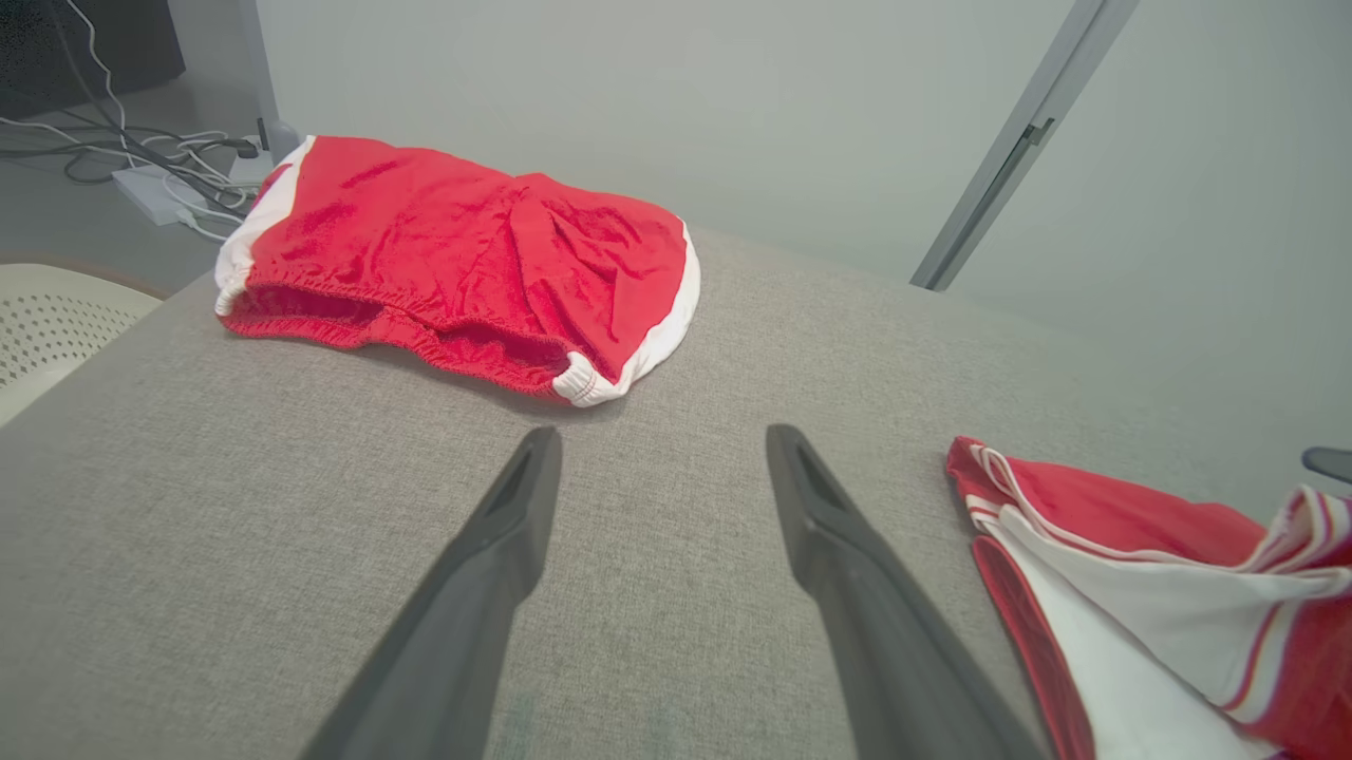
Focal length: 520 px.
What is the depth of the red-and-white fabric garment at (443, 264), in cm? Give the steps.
True span ~ 27.3 cm
Edges: (243, 222), (691, 317)
Span in the image = sqrt((691 - 243)**2 + (317 - 222)**2) = 458 px
Distance from the camera = focal length * true span / span in the image = 520 * 27.3 / 458 = 31.0 cm
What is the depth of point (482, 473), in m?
0.22
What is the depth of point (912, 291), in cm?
47.1
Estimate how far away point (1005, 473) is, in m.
0.25
